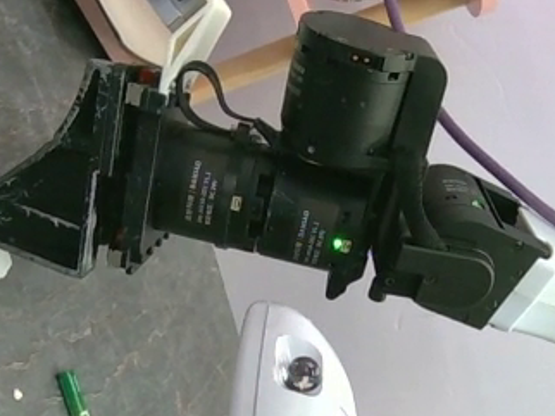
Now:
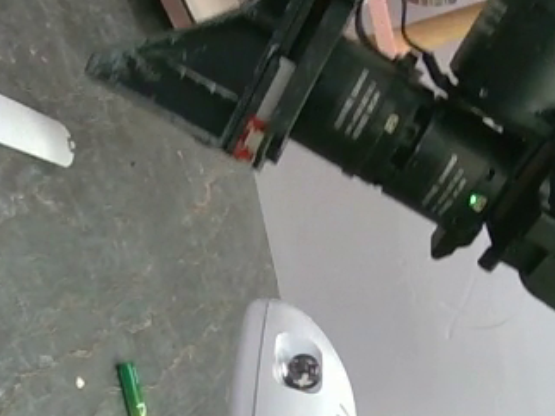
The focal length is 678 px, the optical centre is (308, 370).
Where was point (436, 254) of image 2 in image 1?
moved
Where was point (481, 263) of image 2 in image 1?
moved
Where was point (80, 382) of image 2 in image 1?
[17, 394]
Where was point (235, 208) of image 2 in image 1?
hidden
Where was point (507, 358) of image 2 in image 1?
[456, 343]
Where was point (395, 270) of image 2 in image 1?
hidden
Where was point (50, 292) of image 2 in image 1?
out of view
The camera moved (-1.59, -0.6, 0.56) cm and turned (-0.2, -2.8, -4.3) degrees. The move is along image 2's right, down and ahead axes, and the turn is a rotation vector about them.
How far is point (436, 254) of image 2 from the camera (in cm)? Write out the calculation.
In image 1: it moved, so can't triangulate
Estimated depth ~ 37.0 cm
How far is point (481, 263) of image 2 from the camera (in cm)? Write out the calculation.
In image 1: it moved, so can't triangulate
Estimated depth ~ 35.8 cm
